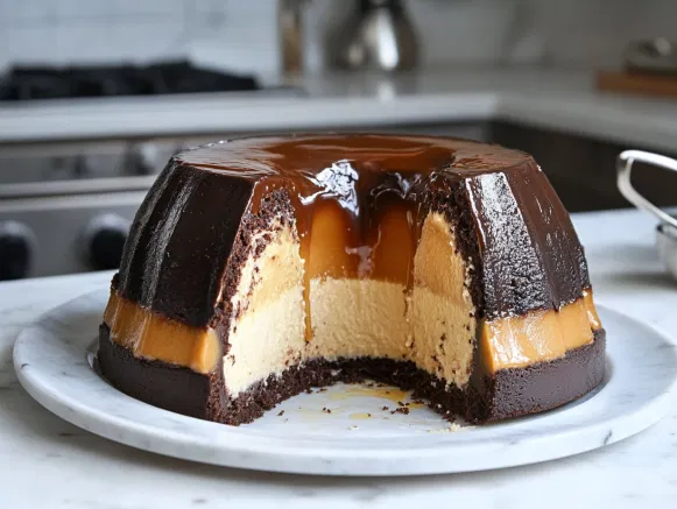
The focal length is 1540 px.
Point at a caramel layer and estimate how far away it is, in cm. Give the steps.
Pixel: (495, 336)
Opposite edges: (111, 336), (600, 325)
Span in the image = sqrt((600 - 111)^2 + (336 - 325)^2) = 489 px
True span ≈ 23.0 cm
Depth = focal length * true span / span in the image = 1540 * 23.0 / 489 = 72.4 cm
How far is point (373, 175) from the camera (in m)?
0.794
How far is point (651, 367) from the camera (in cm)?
73.0
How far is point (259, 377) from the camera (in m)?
0.771
